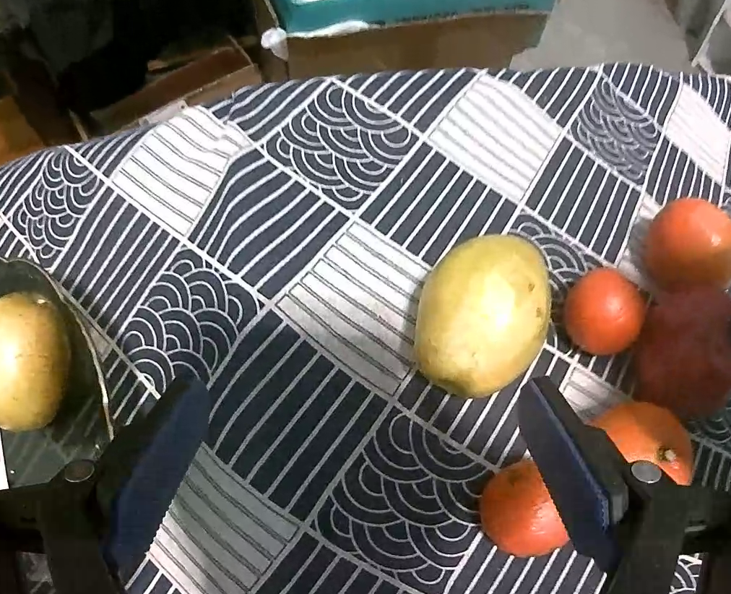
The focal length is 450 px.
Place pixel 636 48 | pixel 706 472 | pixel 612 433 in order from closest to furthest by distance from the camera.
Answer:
pixel 612 433 → pixel 706 472 → pixel 636 48

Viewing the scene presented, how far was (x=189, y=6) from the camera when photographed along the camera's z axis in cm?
49.2

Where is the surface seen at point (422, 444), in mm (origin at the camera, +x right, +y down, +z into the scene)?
(27, 70, 201)

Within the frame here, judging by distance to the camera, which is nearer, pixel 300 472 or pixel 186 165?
pixel 300 472

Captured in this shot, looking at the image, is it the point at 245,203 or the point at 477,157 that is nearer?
the point at 245,203

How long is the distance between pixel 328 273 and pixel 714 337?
206 mm

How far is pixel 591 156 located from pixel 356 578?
0.30m

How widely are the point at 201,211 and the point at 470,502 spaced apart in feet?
0.68

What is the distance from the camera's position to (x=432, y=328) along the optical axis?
0.18 meters

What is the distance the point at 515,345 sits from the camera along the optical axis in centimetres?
17.3

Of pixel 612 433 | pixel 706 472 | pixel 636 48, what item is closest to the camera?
pixel 612 433

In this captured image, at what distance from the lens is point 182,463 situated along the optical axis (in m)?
0.09

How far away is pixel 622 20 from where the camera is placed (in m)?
0.97

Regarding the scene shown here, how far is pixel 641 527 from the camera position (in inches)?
2.28

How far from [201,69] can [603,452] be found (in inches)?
28.64

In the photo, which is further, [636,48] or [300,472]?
[636,48]

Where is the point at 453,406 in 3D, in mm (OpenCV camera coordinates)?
(43, 54, 211)

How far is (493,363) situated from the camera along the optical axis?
0.568ft

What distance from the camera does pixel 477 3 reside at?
1.340 feet

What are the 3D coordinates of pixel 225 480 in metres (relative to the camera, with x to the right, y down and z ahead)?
(-0.062, 0.083, 0.178)

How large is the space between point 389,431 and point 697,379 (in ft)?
0.52

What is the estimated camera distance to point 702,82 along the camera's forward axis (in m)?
0.29

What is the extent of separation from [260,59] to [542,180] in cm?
49.3
